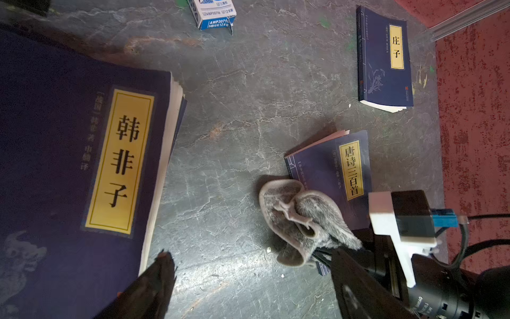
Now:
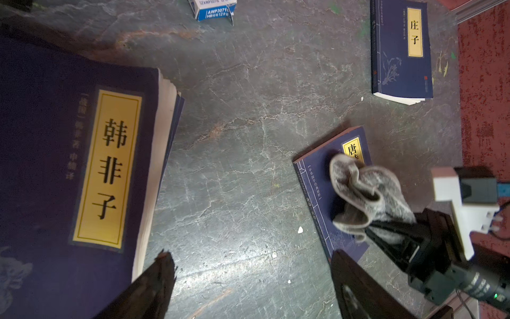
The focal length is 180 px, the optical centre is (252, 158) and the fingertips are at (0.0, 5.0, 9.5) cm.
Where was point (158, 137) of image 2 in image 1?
[168, 132]
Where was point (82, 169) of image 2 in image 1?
[96, 160]
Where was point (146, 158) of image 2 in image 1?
[156, 151]
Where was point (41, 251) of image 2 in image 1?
[55, 236]
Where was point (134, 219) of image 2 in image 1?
[143, 207]
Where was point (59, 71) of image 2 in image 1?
[76, 71]
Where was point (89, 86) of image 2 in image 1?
[104, 85]
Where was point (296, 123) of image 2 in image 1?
[289, 126]
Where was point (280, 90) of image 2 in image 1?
[275, 95]
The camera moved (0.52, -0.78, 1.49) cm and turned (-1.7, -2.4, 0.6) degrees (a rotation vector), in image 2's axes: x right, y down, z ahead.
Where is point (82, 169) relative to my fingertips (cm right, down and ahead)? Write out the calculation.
Same point in image 1: (96, 160)
Lens distortion: small
Corrected for the turn = (96, 160) rotated by (1.7, 2.4, -0.6) degrees = (109, 156)
Shift in x = 109 - 82 = 27 px
Pixels from centre = 109 - 252 = -143 px
Depth = (focal length × move right - pixels from centre × move ahead) / shift = (180 × 0.52 - (-143) × 1.49) / 27 = (93.6 - (-213.07)) / 27 = 306.67 / 27 = 11.4 cm
Right of the camera = (x - centre x) × depth / focal length = (82 - 252) × 11.4 / 180 = -10.8 cm
Down from the camera = (y - centre y) × depth / focal length = (169 - 158) × 11.4 / 180 = 0.7 cm
Offset = (right, down, depth) - fingertips = (-10.8, 0.7, 11.4) - (0.0, 5.0, 9.5) = (-10.8, -4.3, 1.9) cm
Is that point where the fingertips would close? no
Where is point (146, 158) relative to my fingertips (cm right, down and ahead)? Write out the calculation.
Same point in image 1: (156, 151)
Lens distortion: small
Corrected for the turn = (156, 151) rotated by (1.7, 2.4, -0.6) degrees = (165, 147)
Shift in x = 165 - 146 = 19 px
Pixels from centre = 165 - 252 = -87 px
Depth = (focal length × move right - pixels from centre × move ahead) / shift = (180 × 0.52 - (-87) × 1.49) / 19 = (93.6 - (-129.63)) / 19 = 223.23 / 19 = 11.7 cm
Right of the camera = (x - centre x) × depth / focal length = (146 - 252) × 11.7 / 180 = -6.9 cm
Down from the camera = (y - centre y) × depth / focal length = (158 - 158) × 11.7 / 180 = 0.0 cm
Offset = (right, down, depth) - fingertips = (-6.9, 0.0, 11.7) - (0.0, 5.0, 9.5) = (-6.9, -5.0, 2.2) cm
Is that point where the fingertips would close? no
